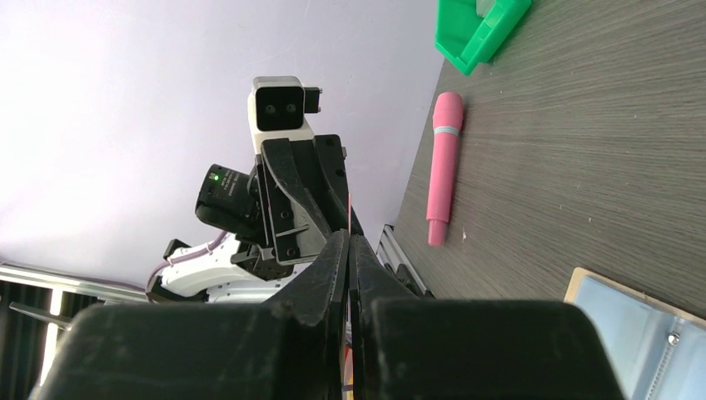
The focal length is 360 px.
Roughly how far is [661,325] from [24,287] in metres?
1.120

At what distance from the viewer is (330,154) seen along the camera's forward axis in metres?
0.290

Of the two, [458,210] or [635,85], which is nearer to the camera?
[635,85]

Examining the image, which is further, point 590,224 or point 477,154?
point 477,154

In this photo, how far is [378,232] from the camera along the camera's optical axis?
843 millimetres

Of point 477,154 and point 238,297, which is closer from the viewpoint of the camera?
point 477,154

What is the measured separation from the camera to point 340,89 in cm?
75.7

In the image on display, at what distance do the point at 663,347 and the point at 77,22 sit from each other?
0.937 metres

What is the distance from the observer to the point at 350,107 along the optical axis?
76.8cm

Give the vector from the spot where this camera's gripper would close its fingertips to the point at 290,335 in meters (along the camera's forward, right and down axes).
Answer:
(-0.112, -0.004, -0.003)

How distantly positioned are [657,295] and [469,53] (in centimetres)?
37.4

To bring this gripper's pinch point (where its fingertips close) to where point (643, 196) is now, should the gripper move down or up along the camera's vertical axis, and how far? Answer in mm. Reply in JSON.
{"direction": "up", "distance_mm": 20}

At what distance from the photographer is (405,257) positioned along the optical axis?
0.660 meters

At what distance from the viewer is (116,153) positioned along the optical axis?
73.5cm

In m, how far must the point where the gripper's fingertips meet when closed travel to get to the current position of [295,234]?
0.132

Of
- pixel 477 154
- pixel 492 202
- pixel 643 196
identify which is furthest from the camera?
pixel 477 154

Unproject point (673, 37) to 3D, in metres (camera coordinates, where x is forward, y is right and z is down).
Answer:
(0.238, 0.212, -0.109)

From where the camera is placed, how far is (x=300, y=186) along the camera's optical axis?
25.9 centimetres

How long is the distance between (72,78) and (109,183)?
0.694ft

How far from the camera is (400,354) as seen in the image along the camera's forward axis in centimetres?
3.1

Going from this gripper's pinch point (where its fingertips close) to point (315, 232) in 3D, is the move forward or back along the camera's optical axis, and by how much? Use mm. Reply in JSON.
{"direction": "forward", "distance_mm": 99}

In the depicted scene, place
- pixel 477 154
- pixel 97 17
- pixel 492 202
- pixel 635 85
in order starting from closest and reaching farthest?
pixel 635 85, pixel 492 202, pixel 477 154, pixel 97 17

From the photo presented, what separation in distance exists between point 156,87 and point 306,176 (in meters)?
0.600

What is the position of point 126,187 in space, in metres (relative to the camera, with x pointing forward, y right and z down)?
(0.753, -0.483, -0.029)

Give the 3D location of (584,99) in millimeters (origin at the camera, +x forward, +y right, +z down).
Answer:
(306, 196, -87)

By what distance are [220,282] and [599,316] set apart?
0.428 meters

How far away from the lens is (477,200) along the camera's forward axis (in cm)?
44.8
